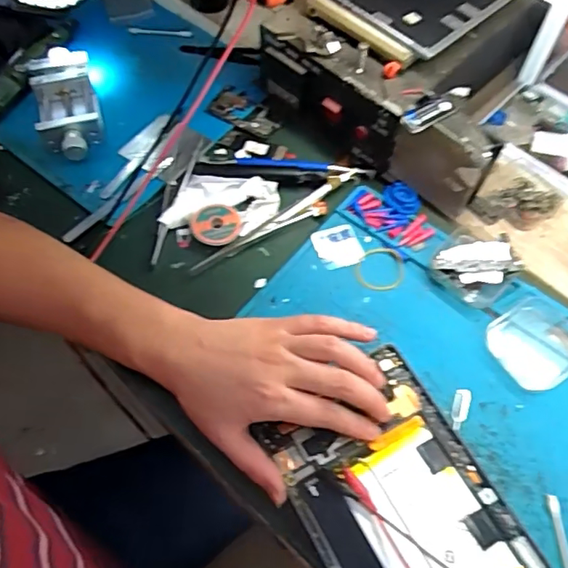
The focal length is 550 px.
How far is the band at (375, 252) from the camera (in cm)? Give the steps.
Endpoints: (353, 269), (403, 269)
True size ~ 4.3 cm
Size in the image = 403 - 353 = 50 px
Depth = focal length * true size / size in the image = 550 * 4.3 / 50 = 47.3 cm
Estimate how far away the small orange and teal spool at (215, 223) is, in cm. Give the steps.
Endpoints: (188, 225), (241, 225)
True size ~ 4.8 cm
Size in the image = 241 - 188 = 53 px
Depth = focal length * true size / size in the image = 550 * 4.8 / 53 = 49.8 cm
